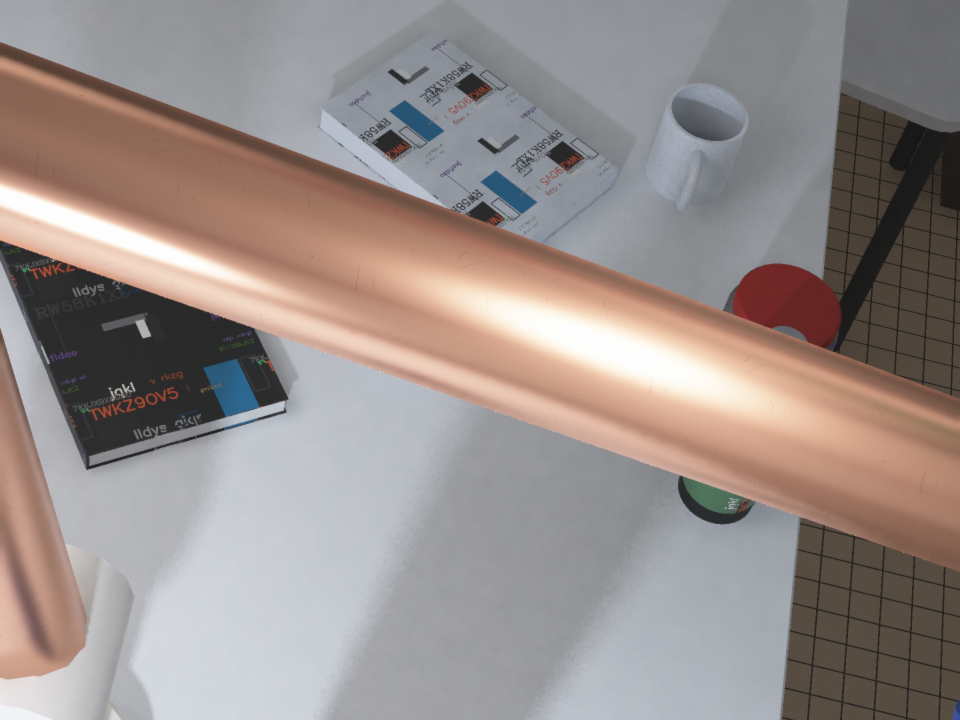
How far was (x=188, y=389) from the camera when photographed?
4.562 ft

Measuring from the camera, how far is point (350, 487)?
1.384 meters

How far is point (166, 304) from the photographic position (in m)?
1.433

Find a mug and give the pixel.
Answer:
(690, 157)

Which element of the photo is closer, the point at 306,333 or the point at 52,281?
the point at 306,333

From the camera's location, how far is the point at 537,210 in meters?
1.540

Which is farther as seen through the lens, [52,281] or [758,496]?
[52,281]

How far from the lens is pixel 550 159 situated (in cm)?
157.6

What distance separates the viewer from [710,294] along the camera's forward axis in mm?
1550

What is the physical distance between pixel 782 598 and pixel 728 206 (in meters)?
0.374

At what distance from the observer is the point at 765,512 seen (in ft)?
4.696

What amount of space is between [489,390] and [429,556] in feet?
1.968

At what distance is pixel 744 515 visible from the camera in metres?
1.422

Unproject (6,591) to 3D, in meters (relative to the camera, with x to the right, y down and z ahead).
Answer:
(-0.235, 0.115, 0.960)

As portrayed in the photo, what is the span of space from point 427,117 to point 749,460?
0.833m

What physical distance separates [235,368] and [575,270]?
0.664 metres

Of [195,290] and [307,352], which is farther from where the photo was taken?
[307,352]

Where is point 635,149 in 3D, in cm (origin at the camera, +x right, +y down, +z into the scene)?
(13.2, -17.8, 163.3)
